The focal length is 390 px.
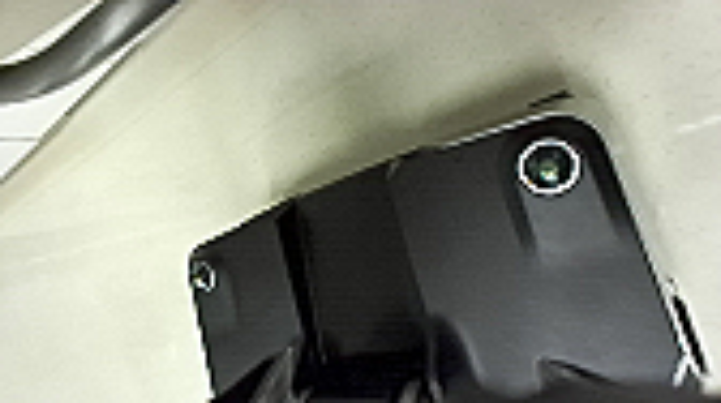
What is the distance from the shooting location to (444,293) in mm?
444

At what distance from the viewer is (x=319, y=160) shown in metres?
0.841

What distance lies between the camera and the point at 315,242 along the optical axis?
1.925ft

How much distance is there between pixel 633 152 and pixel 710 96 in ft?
0.374

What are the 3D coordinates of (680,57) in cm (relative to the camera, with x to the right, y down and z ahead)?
(45.4, -20.4, 54.7)

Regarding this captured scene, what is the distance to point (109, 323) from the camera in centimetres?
137.5

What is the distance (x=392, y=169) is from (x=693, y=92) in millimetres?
449

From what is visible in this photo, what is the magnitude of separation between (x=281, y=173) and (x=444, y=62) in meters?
0.429

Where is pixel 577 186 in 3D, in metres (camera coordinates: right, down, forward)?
(0.210, -0.014, 0.374)

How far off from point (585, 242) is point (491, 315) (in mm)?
122

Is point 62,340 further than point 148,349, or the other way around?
point 62,340

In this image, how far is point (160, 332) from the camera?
4.026 ft

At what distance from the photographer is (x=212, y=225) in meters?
1.031

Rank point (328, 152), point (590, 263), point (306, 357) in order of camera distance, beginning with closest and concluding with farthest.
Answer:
point (590, 263), point (306, 357), point (328, 152)

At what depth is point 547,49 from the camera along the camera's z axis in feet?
2.032

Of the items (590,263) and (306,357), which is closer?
(590,263)

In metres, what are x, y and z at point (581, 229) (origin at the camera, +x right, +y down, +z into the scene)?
(0.216, 0.027, 0.377)

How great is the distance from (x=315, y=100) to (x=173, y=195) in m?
0.539

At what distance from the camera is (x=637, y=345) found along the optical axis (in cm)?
36.2

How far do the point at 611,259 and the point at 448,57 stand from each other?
457mm

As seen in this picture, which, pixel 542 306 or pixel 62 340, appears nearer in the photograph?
pixel 542 306

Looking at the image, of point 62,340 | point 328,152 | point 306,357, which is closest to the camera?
point 306,357

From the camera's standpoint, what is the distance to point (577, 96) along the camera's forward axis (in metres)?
0.608
